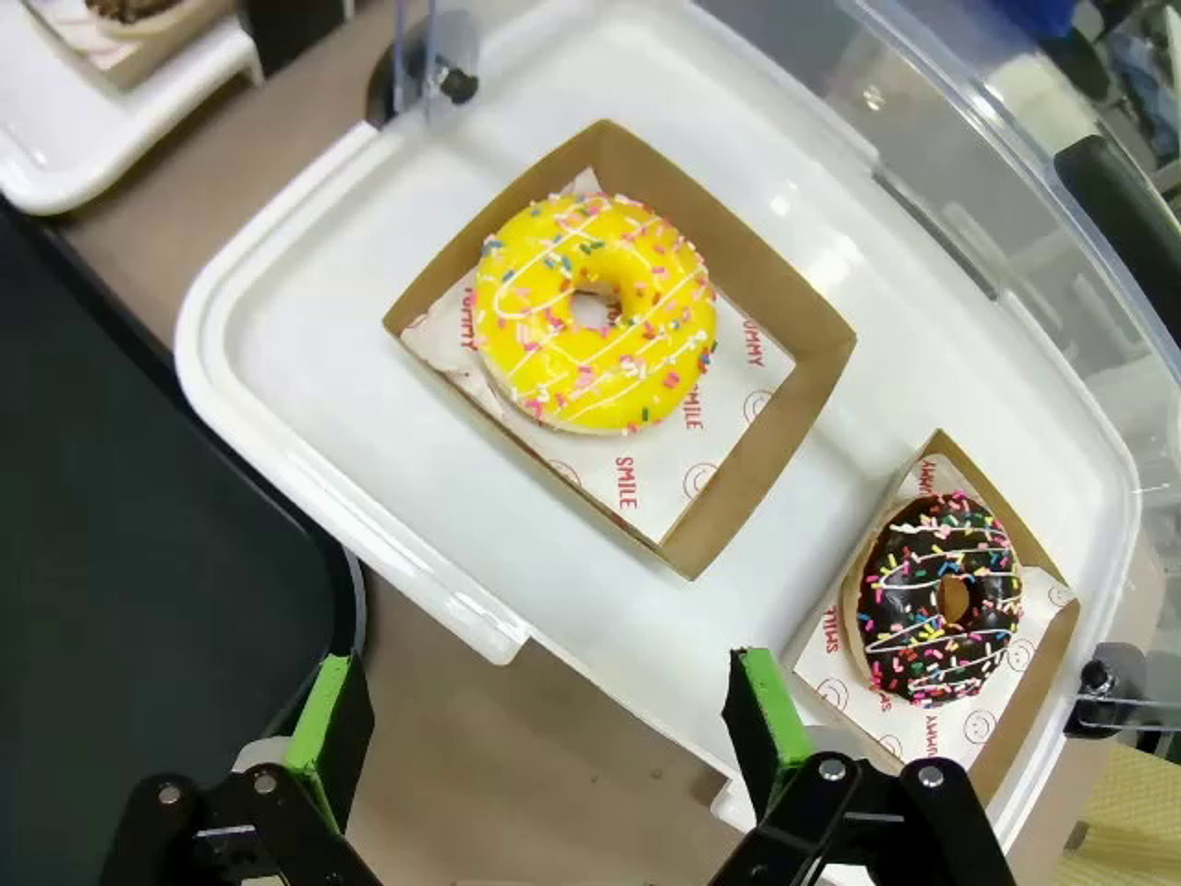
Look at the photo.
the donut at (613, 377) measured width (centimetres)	8.9
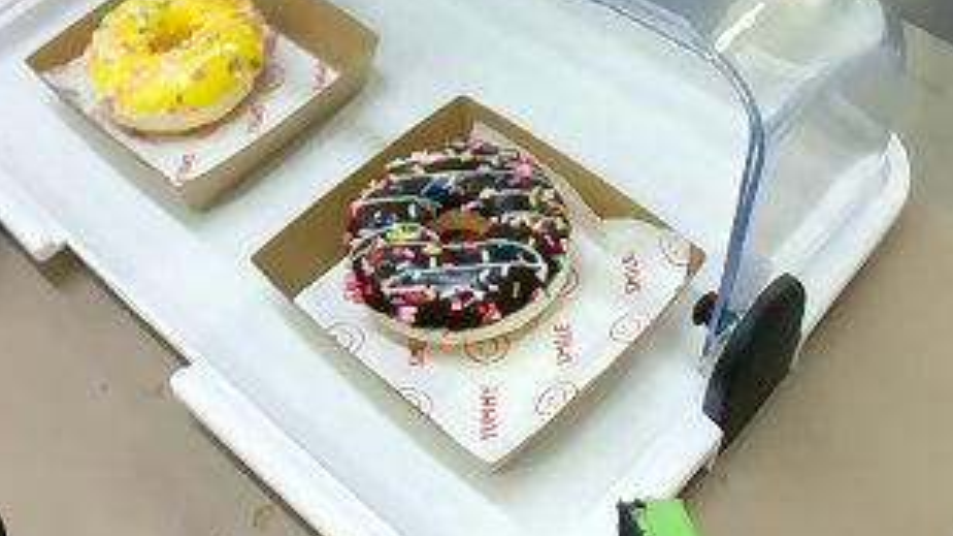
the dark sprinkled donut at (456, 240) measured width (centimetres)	9.1
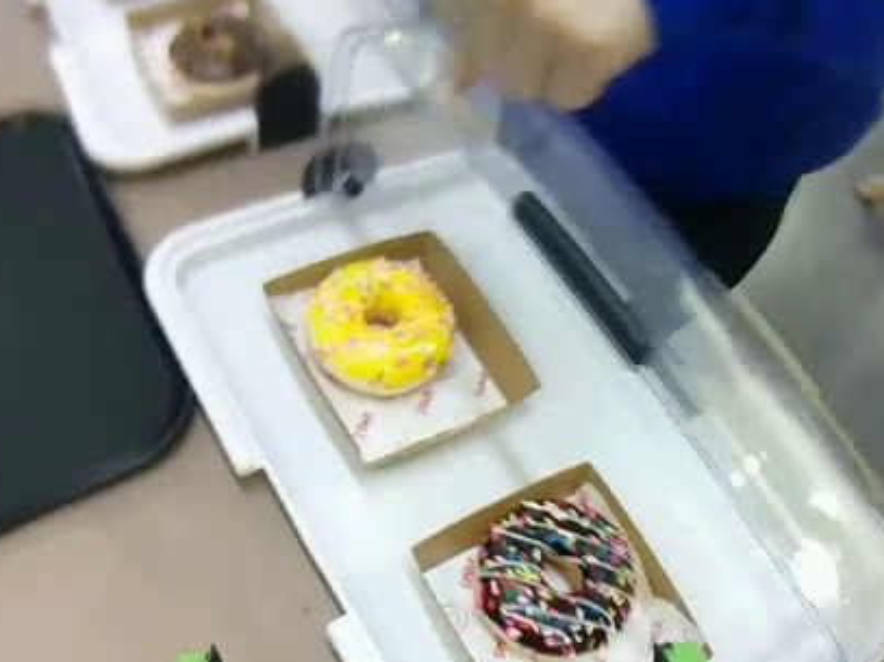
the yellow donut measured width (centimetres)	9.1
